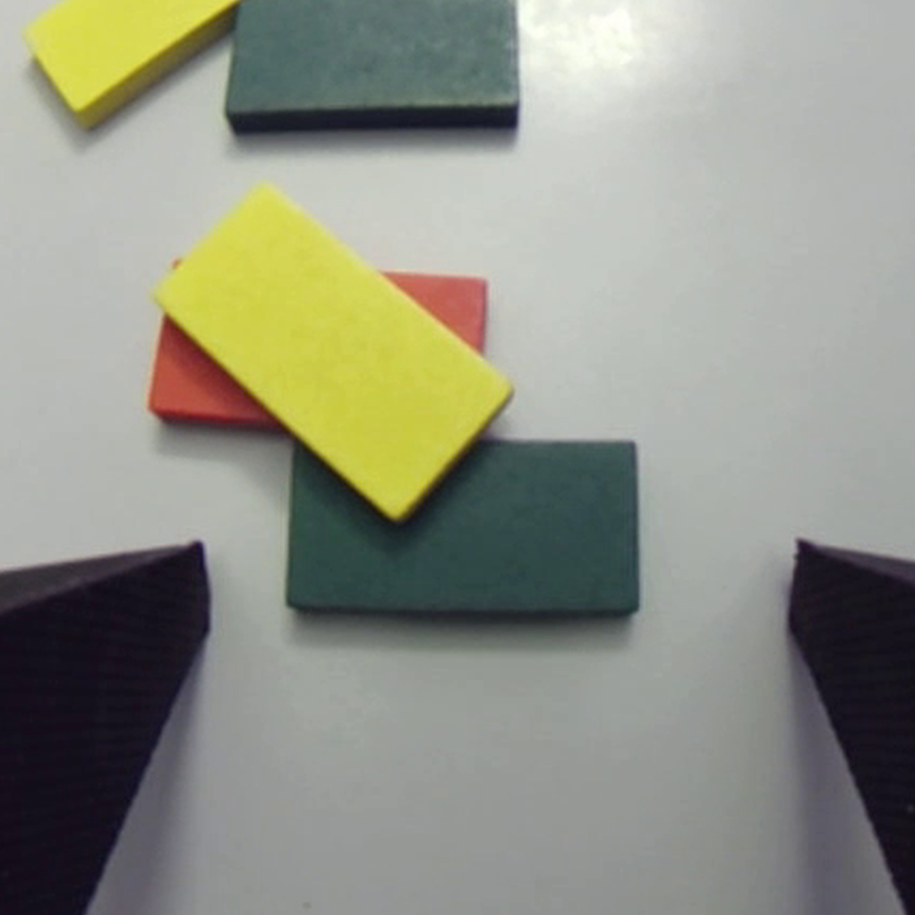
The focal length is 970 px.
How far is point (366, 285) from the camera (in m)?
0.116
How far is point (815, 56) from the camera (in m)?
0.141
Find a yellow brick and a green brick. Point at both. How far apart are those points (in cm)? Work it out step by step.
Yellow brick: pixel (140, 18), depth ≈ 13.6 cm
Green brick: pixel (520, 541), depth ≈ 11.3 cm
Difference in the image plane ≈ 9.2 cm
Depth difference = 13.6 − 11.3 = 2.3 cm
Straight-line distance = √(difference in the image plane² + depth difference²) = √(9.2² + 2.3²) = 9.5 cm
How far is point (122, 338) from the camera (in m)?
0.125
